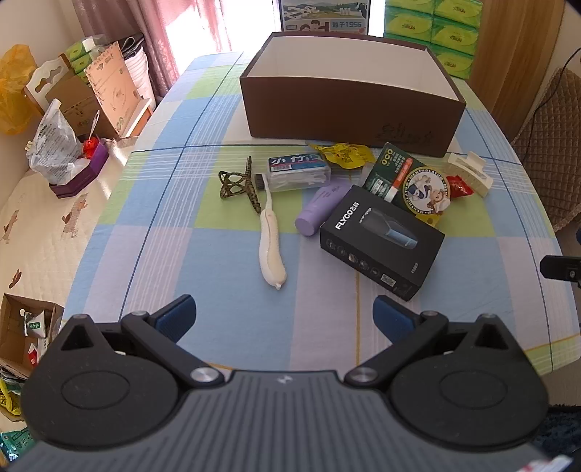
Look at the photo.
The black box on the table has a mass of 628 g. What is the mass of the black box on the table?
The mass of the black box is 628 g.
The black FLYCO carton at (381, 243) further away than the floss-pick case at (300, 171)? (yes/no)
No
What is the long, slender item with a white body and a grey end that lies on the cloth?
It appears to be a brush-like or spatula-like utensil with a white body, although its exact identity is uncertain.
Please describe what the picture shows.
The picture shows a table with a pastel plaid covering that holds an open brown box and assorted small items, with dark gripper parts in the foreground and household clutter around the table.
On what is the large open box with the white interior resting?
It is resting on the table, which is covered with a pastel plaid cloth.
